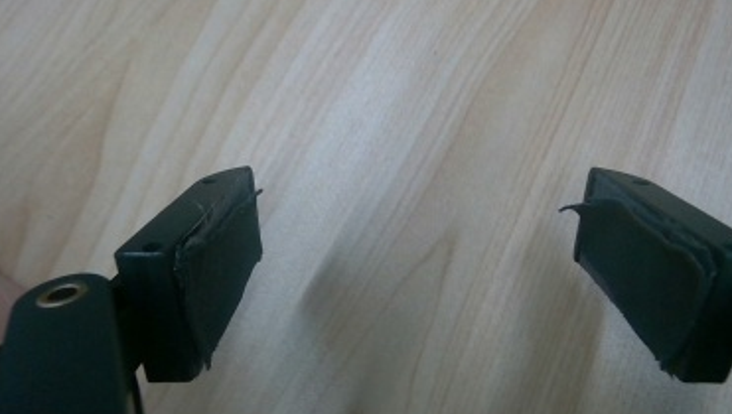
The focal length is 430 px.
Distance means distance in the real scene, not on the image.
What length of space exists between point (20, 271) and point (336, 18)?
0.13 metres

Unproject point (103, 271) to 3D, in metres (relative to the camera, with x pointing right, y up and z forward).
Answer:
(-0.079, -0.019, 0.133)

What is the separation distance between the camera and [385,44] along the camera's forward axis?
14.3cm

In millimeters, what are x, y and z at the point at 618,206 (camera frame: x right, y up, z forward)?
(50, 0, 82)

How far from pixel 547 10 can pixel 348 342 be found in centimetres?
12.1

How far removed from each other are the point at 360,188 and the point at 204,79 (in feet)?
0.24

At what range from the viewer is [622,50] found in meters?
0.13

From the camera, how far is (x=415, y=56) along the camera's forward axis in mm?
139

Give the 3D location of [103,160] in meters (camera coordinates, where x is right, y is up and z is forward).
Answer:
(-0.089, 0.016, 0.149)

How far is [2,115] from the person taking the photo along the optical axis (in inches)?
6.49

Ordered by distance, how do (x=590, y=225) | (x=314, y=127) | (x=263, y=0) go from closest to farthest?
(x=590, y=225) < (x=314, y=127) < (x=263, y=0)

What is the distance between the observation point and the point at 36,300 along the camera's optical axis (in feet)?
0.21

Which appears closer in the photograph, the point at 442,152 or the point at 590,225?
the point at 590,225

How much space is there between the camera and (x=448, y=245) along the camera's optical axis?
4.58 inches

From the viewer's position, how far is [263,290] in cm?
12.2

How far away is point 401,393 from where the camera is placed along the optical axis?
0.11 m

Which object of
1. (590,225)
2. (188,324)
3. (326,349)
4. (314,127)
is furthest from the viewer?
(314,127)

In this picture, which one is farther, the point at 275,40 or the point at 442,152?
the point at 275,40

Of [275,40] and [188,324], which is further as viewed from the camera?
[275,40]

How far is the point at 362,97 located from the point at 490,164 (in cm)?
4.6

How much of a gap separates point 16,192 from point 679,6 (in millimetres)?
226

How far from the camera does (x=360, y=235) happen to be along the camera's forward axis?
4.80 inches

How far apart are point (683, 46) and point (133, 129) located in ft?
0.59
